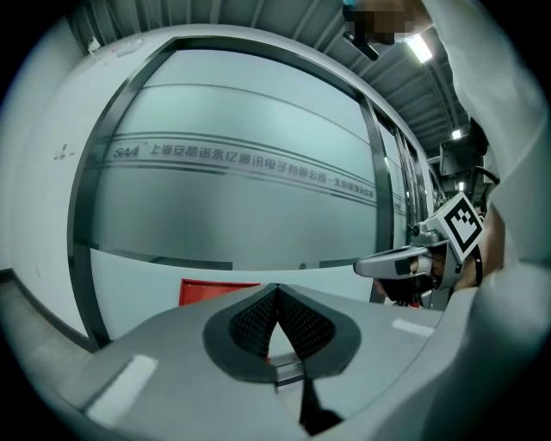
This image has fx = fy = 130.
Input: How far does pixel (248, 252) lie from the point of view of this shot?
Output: 58.7 cm
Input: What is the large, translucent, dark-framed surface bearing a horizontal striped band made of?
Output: Glass
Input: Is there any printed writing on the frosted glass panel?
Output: Yes, there is.
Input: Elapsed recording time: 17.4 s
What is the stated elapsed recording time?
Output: The stated elapsed recording time is 17.4 s.
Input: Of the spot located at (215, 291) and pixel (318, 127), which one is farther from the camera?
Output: pixel (318, 127)
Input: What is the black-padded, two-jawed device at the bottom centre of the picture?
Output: Gripper
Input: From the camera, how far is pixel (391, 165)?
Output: 106.3 cm
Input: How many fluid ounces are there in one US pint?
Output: 16 fluid ounces
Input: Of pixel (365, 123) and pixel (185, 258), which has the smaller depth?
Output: pixel (185, 258)
